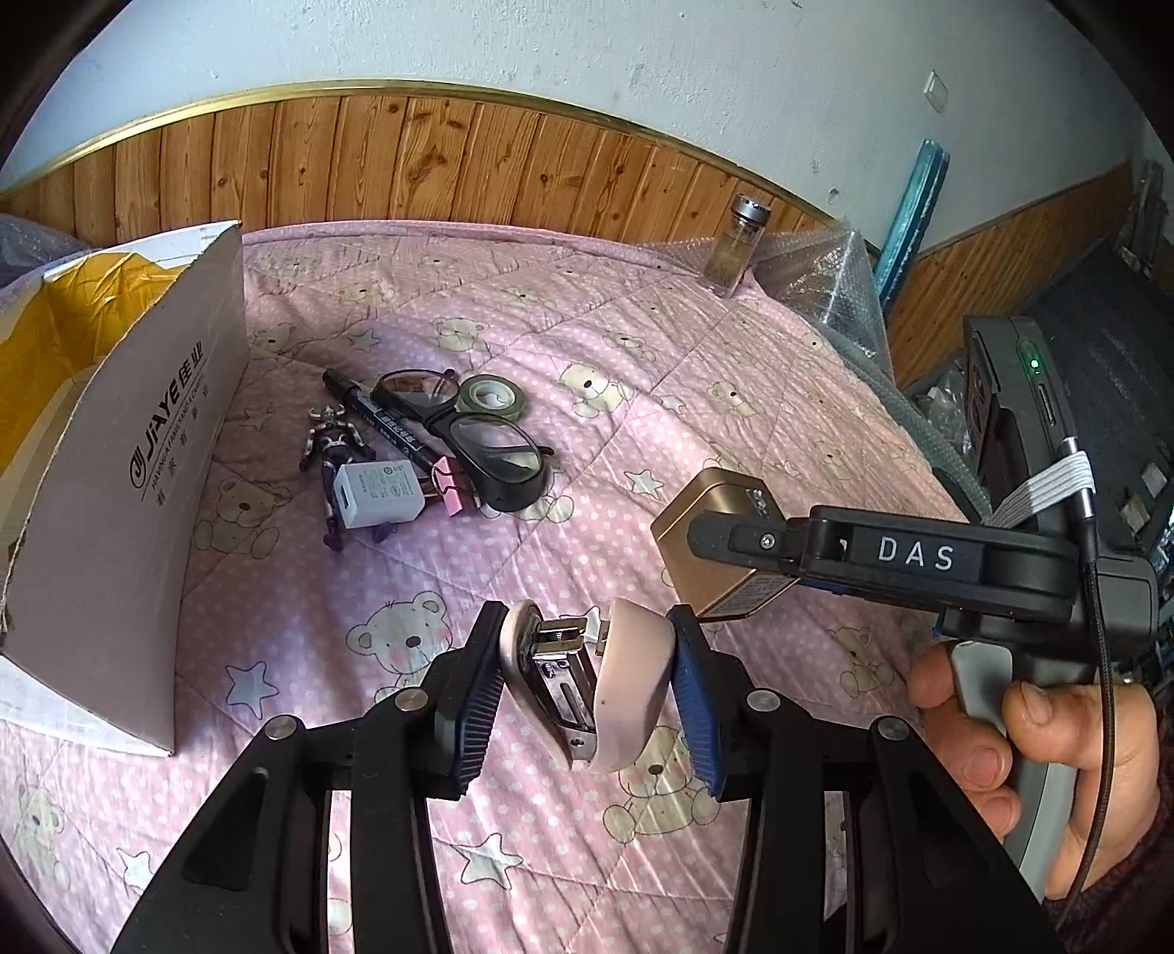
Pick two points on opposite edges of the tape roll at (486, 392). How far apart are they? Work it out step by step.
True span ≈ 4.9 cm
Edges: (460, 389), (524, 403)
Apparent span = √((524 - 460)² + (403 - 389)²) = 66 px
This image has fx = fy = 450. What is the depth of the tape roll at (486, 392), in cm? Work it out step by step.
Depth = focal length · true span / apparent span = 450 · 4.9 / 66 = 33.4 cm
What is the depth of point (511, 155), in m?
0.493
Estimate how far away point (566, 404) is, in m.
0.350
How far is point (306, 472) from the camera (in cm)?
23.6
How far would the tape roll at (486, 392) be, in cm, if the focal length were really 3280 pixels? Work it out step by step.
Depth = focal length · true span / apparent span = 3280 · 4.9 / 66 = 243.5 cm
